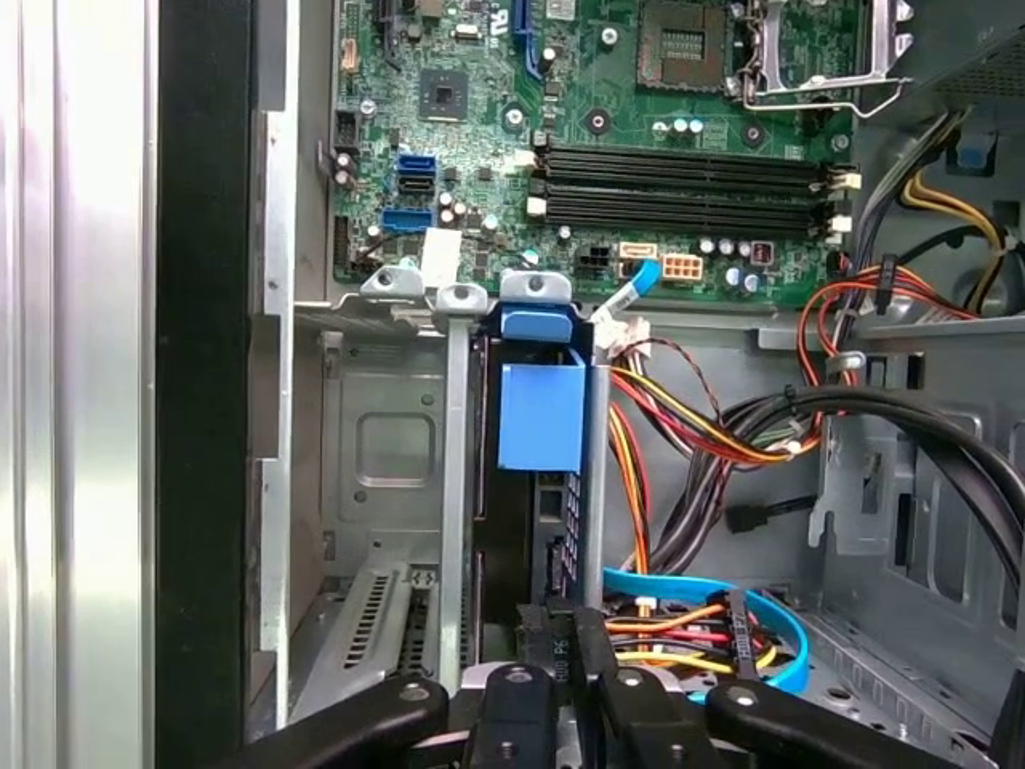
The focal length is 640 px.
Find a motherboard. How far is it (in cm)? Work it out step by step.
Position in the image: (574, 136)
Edge pixels: (333, 144), (847, 155)
Apparent size = sqrt((847 - 333)^2 + (155 - 144)^2) = 514 px
Actual size ≈ 24.6 cm
Distance = focal length * actual size / apparent size = 640 * 24.6 / 514 = 30.6 cm
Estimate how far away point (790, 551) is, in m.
0.33
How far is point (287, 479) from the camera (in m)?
0.15
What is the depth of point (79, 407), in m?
0.30
